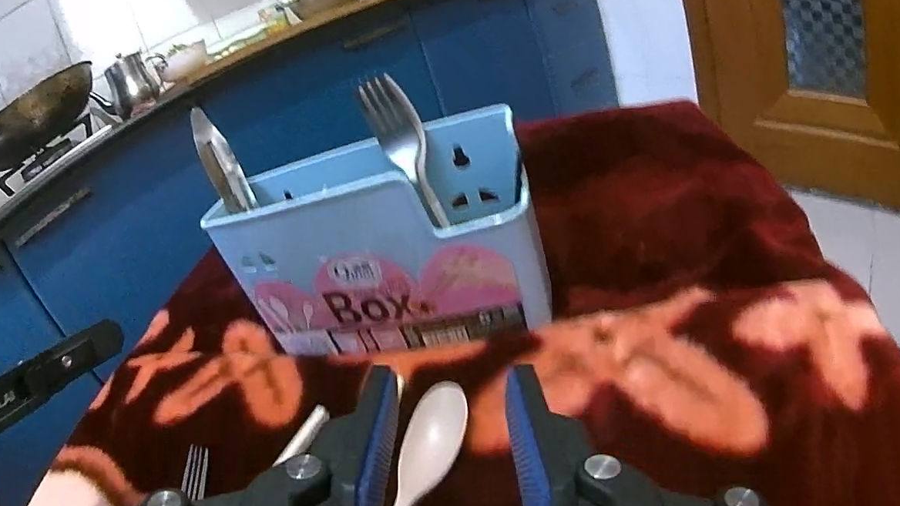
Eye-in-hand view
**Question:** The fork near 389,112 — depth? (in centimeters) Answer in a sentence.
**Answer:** In camera coordinates, the fork near 389,112 has a depth of 25.6 centimeters.

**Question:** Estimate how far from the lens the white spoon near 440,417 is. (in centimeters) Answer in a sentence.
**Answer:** Along the camera's viewing axis, the white spoon near 440,417 is 20.8 centimeters out.

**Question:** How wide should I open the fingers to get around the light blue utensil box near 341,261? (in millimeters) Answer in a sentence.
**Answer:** The real-world width of the light blue utensil box near 341,261 is close to 127 millimeters.

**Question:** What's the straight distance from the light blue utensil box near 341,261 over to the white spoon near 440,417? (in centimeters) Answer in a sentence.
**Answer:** Measured in 3D, the distance from the light blue utensil box near 341,261 to the white spoon near 440,417 is 9.7 centimeters.

